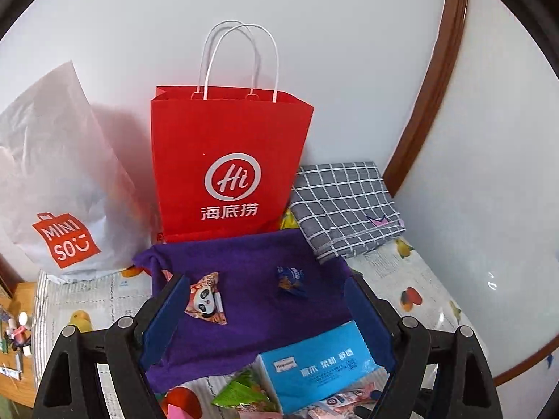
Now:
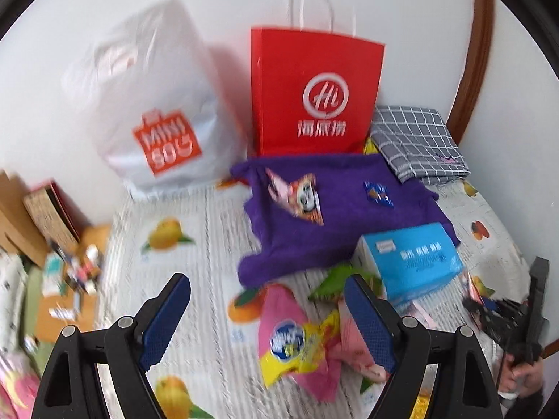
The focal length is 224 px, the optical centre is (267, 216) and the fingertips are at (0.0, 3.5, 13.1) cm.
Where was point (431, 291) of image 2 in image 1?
[339, 392]
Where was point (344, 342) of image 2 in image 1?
out of view
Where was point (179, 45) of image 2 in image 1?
[53, 143]
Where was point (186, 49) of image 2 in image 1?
[63, 147]
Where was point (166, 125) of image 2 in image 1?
[61, 224]
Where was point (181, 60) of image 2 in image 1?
[60, 160]
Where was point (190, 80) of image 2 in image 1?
[72, 183]
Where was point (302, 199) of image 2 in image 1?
[200, 306]
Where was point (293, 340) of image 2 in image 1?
out of view
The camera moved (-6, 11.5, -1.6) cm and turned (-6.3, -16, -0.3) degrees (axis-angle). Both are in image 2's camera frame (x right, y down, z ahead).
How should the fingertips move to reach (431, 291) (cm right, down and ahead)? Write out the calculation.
In image 1: (339, 392)
Lens distortion: too large to triangulate
Depth ≈ 24.2 cm
Right of the camera ≈ 23.5 cm
Down from the camera ≈ 10.7 cm
Offset = (right, down, depth) - fingertips = (23.5, 10.7, 24.2) - (0.0, 3.5, 13.1) = (23.5, 7.2, 11.1) cm
Between the fingers? no
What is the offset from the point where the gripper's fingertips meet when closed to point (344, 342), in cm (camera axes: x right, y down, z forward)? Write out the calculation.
In image 1: out of view, so can't triangulate
Depth ≈ 19.3 cm
Right of the camera ≈ 8.0 cm
Down from the camera ≈ 12.9 cm
Offset = (right, down, depth) - fingertips = (8.0, 12.9, 19.3) - (0.0, 3.5, 13.1) = (8.0, 9.4, 6.2) cm
Between the fingers? no
